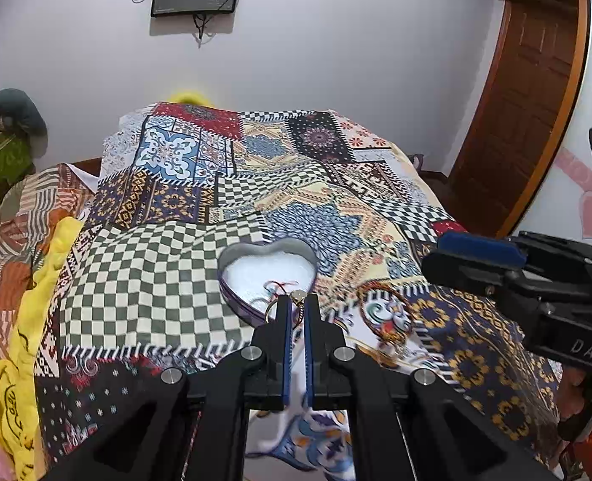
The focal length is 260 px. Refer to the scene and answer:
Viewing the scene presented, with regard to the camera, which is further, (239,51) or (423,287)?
(239,51)

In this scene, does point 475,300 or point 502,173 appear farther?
point 502,173

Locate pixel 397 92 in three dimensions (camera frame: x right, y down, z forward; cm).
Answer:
(65.0, -95.9, 138.5)

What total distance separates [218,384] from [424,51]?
189.9 centimetres

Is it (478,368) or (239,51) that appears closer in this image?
(478,368)

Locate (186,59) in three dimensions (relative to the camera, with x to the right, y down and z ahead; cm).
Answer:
(-53.4, -87.6, 94.8)

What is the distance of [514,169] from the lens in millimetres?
1280

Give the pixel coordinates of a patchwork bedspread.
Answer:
(164,286)

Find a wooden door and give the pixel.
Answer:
[522,92]

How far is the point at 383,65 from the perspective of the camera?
4.058 feet

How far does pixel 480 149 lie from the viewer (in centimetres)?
155.9

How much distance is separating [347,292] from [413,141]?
1857 millimetres

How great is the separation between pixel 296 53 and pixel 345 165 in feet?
3.02

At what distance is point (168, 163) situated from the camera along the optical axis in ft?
1.41

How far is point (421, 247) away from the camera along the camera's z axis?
12.54 inches

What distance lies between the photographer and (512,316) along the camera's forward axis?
0.08 meters

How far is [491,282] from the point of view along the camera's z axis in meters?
0.09

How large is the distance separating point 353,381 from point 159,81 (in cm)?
140.9

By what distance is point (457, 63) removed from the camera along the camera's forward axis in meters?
1.28
